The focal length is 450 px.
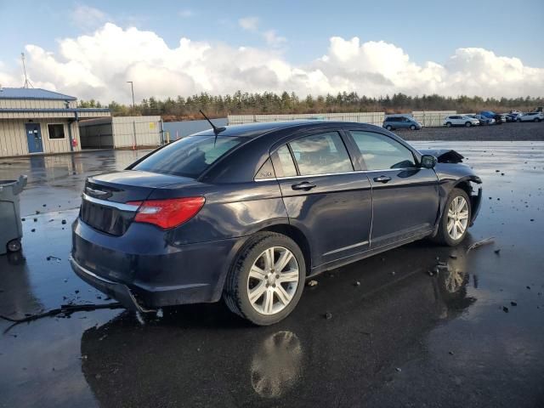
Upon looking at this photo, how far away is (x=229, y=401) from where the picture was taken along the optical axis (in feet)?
9.07

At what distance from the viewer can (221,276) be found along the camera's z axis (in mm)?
3477

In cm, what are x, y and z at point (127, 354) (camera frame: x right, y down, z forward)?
(-108, 112, 336)

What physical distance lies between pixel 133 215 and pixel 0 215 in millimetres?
3575

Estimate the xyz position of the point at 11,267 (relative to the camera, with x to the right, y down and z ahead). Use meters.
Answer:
(-3.16, 0.77, 5.48)

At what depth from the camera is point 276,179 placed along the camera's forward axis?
3830mm

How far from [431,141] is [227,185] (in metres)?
28.4

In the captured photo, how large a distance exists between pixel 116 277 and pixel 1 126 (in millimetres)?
33928

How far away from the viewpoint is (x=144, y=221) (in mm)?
3303

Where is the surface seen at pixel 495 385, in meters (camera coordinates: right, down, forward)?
(1.40, 1.14, 2.84)

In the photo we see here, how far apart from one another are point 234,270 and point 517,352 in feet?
7.00

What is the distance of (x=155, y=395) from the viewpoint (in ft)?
9.33

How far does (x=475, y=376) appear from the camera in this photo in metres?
2.94

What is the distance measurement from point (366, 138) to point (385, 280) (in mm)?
1501

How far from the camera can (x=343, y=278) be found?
485 centimetres

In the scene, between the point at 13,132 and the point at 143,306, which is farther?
the point at 13,132

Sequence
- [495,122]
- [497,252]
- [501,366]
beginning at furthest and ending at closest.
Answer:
1. [495,122]
2. [497,252]
3. [501,366]

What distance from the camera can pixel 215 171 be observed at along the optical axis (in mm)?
3660

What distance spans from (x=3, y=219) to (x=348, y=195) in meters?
4.54

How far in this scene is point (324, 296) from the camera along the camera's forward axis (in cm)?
436

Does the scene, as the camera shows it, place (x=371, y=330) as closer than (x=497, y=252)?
Yes

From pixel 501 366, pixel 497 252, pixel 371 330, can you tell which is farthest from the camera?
pixel 497 252

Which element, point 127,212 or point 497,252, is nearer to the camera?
point 127,212
